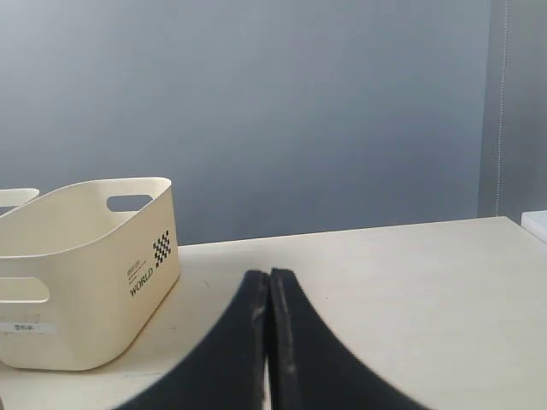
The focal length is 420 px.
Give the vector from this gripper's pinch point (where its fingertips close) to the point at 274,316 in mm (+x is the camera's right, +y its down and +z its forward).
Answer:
(1, -4, -28)

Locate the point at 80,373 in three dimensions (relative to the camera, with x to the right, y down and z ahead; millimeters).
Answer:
(-201, 196, 448)

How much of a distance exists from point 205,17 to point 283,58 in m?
0.185

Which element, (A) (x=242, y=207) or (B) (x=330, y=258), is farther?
(A) (x=242, y=207)

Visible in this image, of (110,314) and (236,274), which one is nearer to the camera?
(110,314)

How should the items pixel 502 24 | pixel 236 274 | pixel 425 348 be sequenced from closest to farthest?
pixel 425 348
pixel 236 274
pixel 502 24

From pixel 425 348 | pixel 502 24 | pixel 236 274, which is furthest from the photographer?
pixel 502 24

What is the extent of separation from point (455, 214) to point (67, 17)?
0.997 meters

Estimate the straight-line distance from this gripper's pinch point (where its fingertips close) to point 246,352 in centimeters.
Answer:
4.5

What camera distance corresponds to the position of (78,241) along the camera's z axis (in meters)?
0.618

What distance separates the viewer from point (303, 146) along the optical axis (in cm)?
99.9

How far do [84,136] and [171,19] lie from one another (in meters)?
0.339

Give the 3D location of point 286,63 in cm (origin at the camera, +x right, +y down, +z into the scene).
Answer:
(3.2, -27.4, 93.4)

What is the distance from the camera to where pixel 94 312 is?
429mm

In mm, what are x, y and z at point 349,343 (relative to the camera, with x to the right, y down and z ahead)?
(83, 167, 451)

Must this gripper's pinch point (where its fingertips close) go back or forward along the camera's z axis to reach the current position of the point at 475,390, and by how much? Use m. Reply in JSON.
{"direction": "forward", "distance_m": 0.255}

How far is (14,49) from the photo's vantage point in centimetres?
92.1

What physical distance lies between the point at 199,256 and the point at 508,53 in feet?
2.519

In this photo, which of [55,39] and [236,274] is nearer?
[236,274]

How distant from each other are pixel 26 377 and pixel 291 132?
27.67 inches

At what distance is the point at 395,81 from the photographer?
94.7 cm

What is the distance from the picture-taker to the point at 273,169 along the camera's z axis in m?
1.021

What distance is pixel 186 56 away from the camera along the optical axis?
92.8 cm

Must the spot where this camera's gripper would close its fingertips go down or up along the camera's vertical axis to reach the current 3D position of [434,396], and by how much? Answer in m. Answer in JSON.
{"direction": "down", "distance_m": 0.152}

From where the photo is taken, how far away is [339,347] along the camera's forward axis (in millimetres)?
79

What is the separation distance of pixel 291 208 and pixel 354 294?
20.82 inches

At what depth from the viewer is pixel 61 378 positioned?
0.444 m
